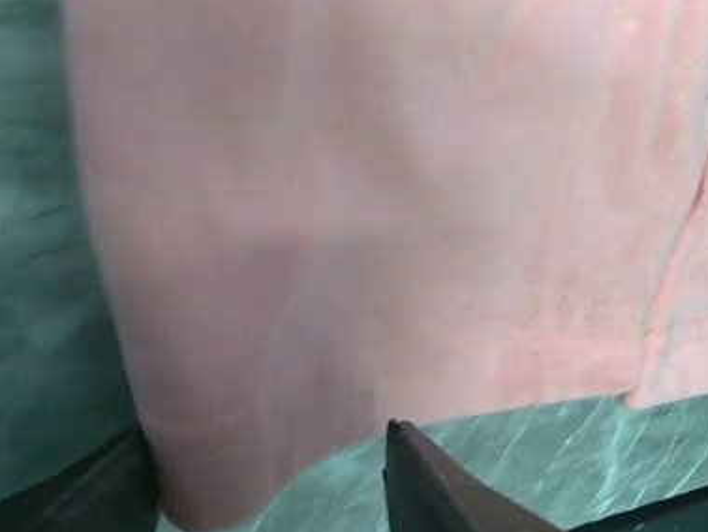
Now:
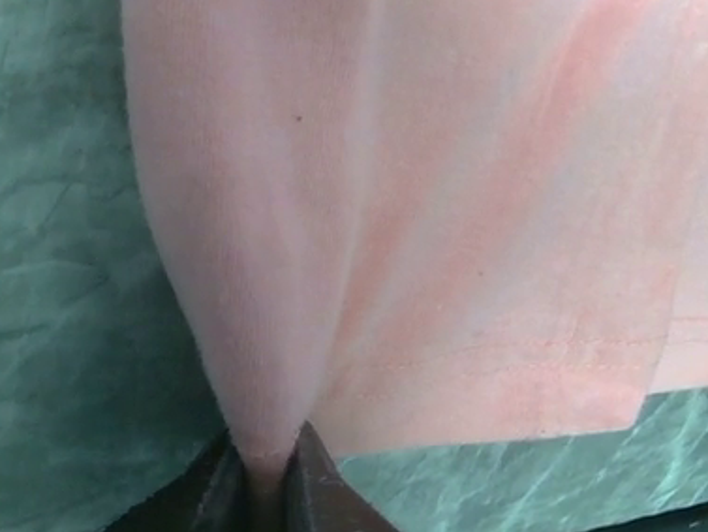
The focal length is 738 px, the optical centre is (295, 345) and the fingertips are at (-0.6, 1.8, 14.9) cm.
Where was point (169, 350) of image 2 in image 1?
[101, 400]
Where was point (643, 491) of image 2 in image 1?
[583, 498]
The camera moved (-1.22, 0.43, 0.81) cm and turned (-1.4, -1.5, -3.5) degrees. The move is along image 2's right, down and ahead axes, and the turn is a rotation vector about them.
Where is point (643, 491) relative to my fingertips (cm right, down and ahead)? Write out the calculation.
Same point in image 1: (583, 498)
Lens distortion: small
With the camera's turn undone = (583, 498) rotated by (1.4, 1.5, 3.5) degrees = (595, 499)
Parallax in x = 595 - 643 = -48 px
Pixels from centre = 595 - 295 = 300 px
Depth = (focal length · move right - pixels from centre · move ahead) / parallax = (738 · (-1.22) - 300 · 0.81) / (-48) = (-900.36 - 243) / (-48) = -1143.36 / (-48) = 23.8 cm
Right of the camera = (x - centre x) · depth / focal length = (643 - 295) · 23.8 / 738 = 11.2 cm
Down from the camera = (y - centre y) · depth / focal length = (491 - 345) · 23.8 / 738 = 4.7 cm
From the fingertips = (right, down, depth) - fingertips = (11.2, 4.7, 23.8) - (-0.6, 1.8, 14.9) = (11.8, 2.9, 8.9) cm
Between the fingers? no
